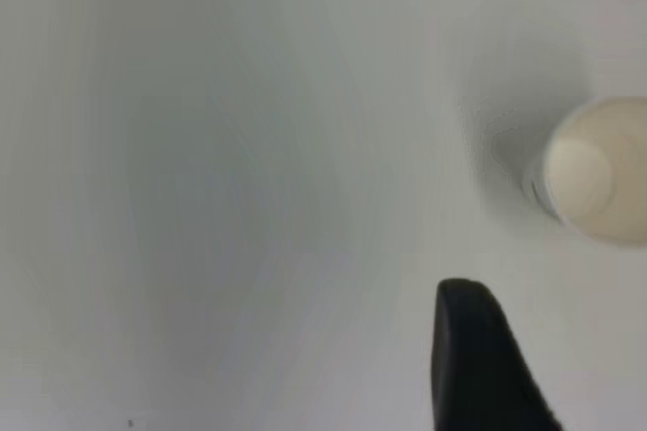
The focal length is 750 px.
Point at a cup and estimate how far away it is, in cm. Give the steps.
Location: (600, 176)
Edges: (599, 101), (599, 240)
Size in the image = 240 - 101 = 139 px
Actual size: about 9.0 cm
Distance = focal length * actual size / size in the image = 750 * 9.0 / 139 = 48.6 cm
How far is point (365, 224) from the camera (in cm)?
53.8
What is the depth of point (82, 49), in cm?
56.7
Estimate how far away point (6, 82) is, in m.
0.570
